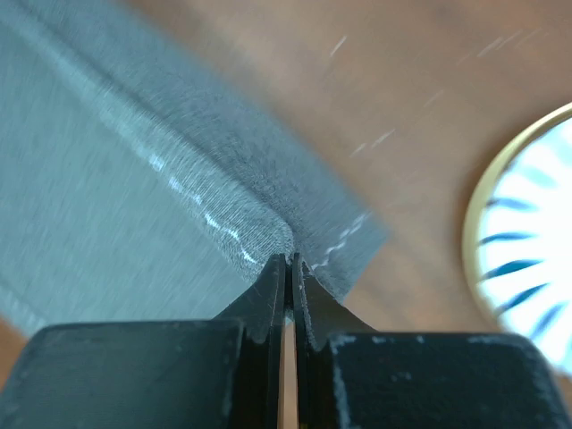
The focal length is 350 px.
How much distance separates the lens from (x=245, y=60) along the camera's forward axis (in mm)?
292

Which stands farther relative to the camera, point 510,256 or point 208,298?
point 208,298

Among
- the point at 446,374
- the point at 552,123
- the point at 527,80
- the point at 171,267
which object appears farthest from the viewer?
the point at 171,267

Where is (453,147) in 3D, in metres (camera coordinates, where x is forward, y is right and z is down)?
(0.275, 0.126, -0.057)

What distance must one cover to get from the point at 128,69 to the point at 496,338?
1.097ft

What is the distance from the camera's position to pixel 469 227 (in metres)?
0.268

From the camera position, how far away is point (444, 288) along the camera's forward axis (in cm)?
28.7

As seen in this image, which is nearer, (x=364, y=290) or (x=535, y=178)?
(x=535, y=178)

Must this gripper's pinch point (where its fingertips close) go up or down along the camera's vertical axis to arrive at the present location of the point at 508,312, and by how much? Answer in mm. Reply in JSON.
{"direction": "down", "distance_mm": 50}

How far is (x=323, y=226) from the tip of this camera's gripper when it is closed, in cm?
13.9

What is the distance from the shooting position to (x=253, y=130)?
0.292m

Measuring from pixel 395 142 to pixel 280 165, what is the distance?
9.5cm

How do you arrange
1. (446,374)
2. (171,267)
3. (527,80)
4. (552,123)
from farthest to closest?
(171,267), (527,80), (552,123), (446,374)

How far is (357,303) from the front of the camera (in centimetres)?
29.9

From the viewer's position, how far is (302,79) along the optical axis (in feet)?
0.940

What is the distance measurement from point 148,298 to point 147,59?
21.0cm

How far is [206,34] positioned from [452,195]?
243 mm

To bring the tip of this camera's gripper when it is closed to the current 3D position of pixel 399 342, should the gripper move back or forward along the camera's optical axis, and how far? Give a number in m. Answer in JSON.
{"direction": "back", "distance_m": 0.117}

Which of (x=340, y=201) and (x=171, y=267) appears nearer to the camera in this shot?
(x=340, y=201)

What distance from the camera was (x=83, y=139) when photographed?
31.4cm

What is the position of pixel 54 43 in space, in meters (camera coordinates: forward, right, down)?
(0.299, -0.206, -0.152)

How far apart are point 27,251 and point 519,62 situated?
461mm

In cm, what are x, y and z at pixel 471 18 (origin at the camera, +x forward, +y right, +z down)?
(26.4, 13.6, -15.3)

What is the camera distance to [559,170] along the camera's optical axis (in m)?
0.243

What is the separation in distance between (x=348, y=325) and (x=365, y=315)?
232 millimetres

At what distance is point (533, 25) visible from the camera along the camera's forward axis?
25.9cm

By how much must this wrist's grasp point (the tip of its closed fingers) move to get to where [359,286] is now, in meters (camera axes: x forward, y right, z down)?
(0.147, 0.057, 0.038)
